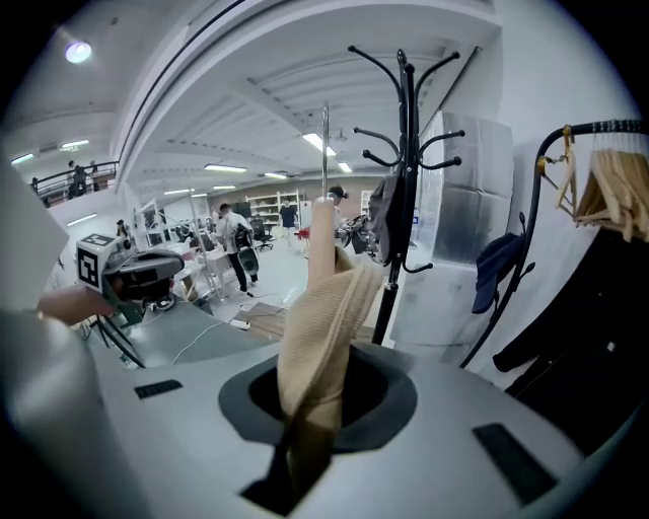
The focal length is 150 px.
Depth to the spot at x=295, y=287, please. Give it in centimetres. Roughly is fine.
About 288cm
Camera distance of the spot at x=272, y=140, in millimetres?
About 2594mm
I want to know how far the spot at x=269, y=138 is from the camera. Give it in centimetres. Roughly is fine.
About 249cm
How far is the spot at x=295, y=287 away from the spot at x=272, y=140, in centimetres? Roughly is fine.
About 306cm
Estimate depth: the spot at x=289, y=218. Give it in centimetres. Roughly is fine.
About 494cm
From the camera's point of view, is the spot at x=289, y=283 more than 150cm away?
Yes
